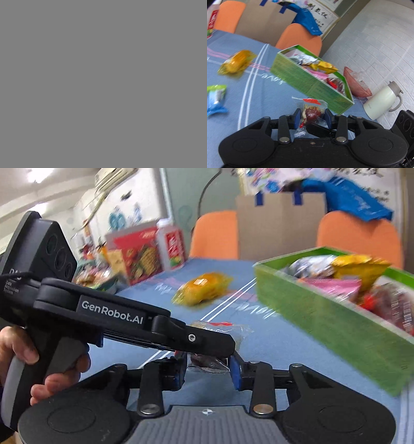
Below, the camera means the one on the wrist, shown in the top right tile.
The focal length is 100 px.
pixel <281, 23> depth value: 57.7 cm
the green cardboard box at pixel <310, 82> compared to the blue cloth worktop at pixel <259, 98>, nearer: The blue cloth worktop
pixel <373, 127> distance from lens: 7.1 cm
pixel <353, 11> camera range: 76.2 cm
pixel <282, 132> camera depth: 6.7 cm
range to pixel <244, 97>: 15.9 cm
camera range to pixel <243, 137>: 5.0 cm
Distance (pixel <281, 23>, the blue cloth worktop at pixel <259, 98>): 66.5 cm
